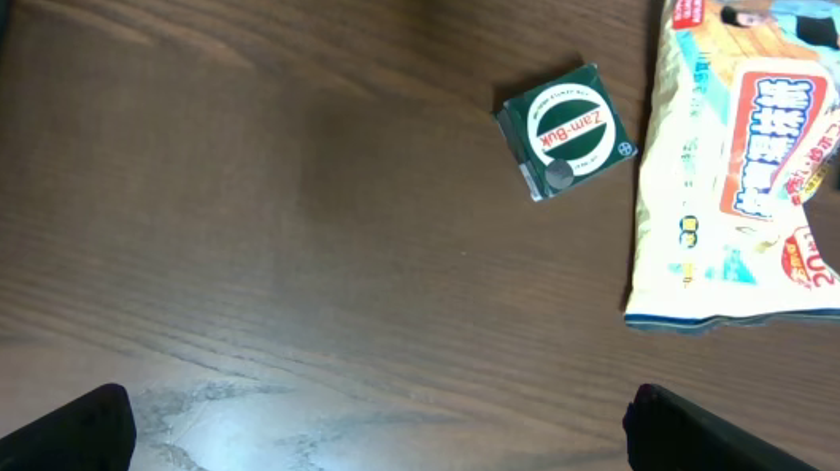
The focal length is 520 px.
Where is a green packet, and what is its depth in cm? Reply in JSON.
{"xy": [559, 122], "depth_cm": 30.6}
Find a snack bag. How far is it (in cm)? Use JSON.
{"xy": [764, 51], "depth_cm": 28.9}
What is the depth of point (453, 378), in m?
0.31
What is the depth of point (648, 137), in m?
0.32
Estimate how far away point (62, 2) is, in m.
0.30
